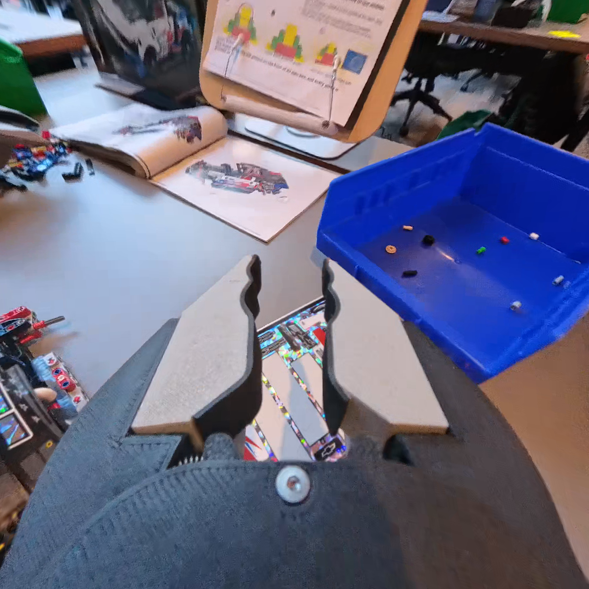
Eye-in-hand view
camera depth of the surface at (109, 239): 14.2in
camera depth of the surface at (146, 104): 25.6in
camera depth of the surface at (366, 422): 2.6in
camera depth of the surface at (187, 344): 3.3in
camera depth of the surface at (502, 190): 15.6in
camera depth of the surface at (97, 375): 9.9in
